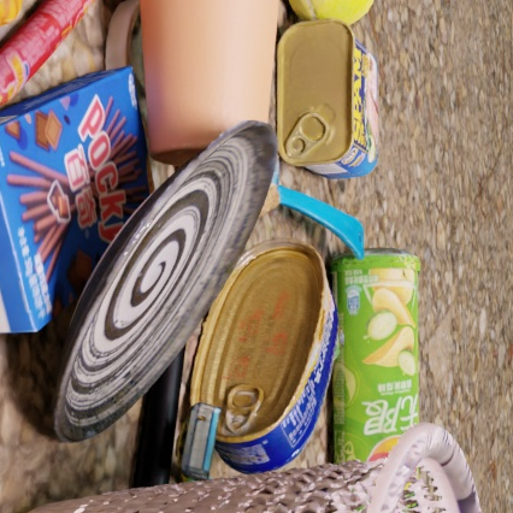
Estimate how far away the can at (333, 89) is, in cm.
81.2
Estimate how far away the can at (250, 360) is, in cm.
68.3
